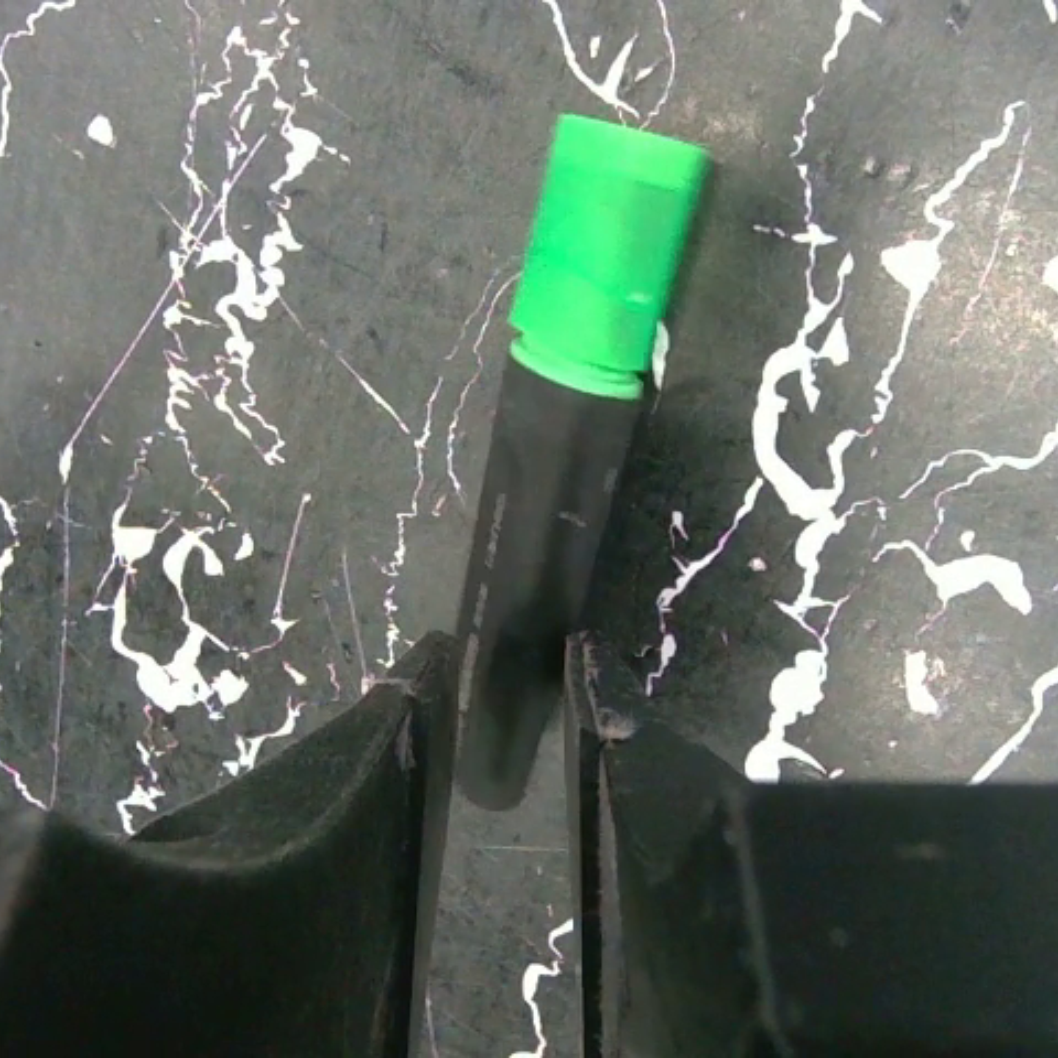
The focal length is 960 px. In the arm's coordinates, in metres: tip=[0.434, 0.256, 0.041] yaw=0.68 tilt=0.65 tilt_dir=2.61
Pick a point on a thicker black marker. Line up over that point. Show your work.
Thicker black marker: at (543, 552)
Spot straight below the gripper: (506, 651)
Offset right in the image ≈ 0.007 m
Offset up in the image ≈ 0.017 m
Image right, in the arm's axes = (cos(yaw), sin(yaw)) = (cos(0.68), sin(0.68)) = (0.778, 0.629)
Image up, in the arm's axes = (-sin(yaw), cos(yaw)) = (-0.629, 0.778)
Move = offset right · image right + offset up · image up = 0.007 · (0.778, 0.629) + 0.017 · (-0.629, 0.778) = (-0.005, 0.018) m
Goal = tip + move = (0.434, 0.256) + (-0.005, 0.018) = (0.429, 0.274) m
Distance to move = √((-0.005)² + 0.018²) = 0.019 m
Already lined up (within 0.02 m)? 0.019 < 0.02, so yes
